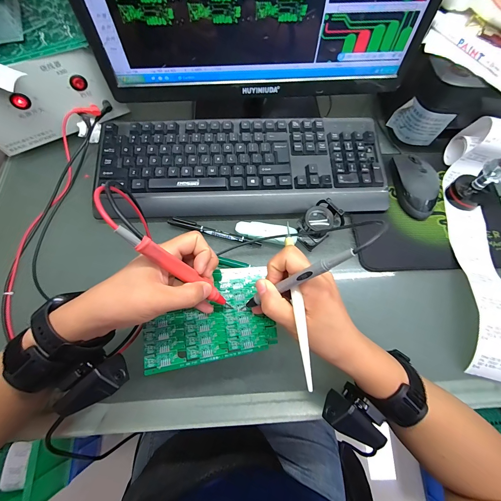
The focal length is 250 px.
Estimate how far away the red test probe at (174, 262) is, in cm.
23.3
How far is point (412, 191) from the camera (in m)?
0.369
